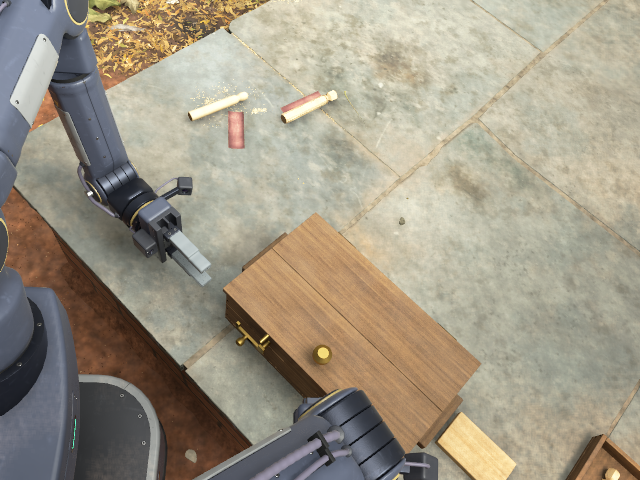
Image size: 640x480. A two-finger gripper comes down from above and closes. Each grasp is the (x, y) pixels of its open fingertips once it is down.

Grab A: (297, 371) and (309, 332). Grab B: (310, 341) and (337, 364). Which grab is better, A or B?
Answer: B

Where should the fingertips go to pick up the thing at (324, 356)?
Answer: [[305, 350], [334, 367]]

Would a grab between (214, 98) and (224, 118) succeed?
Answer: Yes

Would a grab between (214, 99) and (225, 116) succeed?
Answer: Yes

